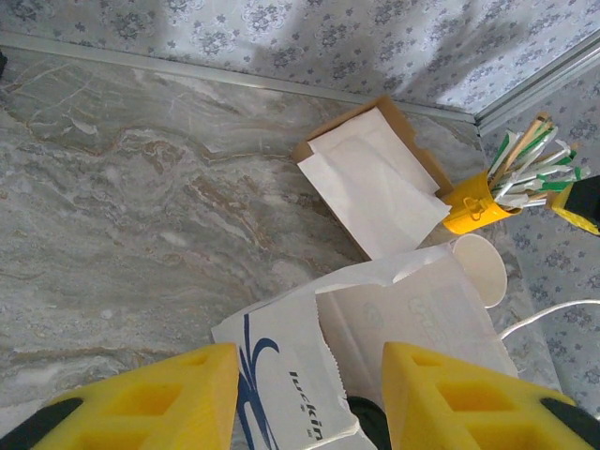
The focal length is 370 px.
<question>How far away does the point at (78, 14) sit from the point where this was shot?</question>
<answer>Looks like 0.466 meters.</answer>
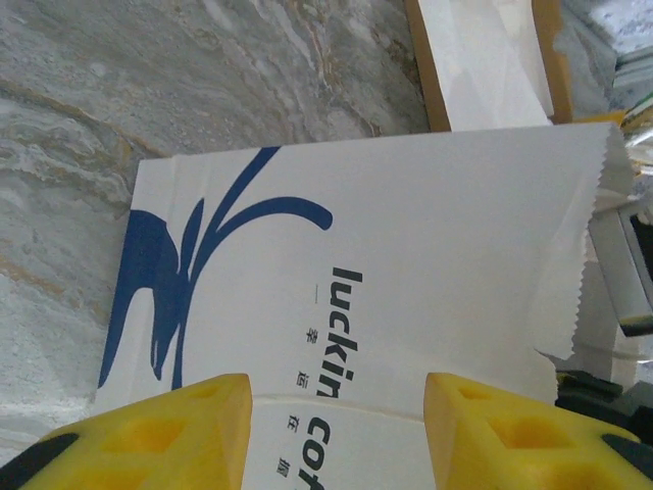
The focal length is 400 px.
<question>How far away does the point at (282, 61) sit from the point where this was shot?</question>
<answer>Looks like 0.386 meters.</answer>
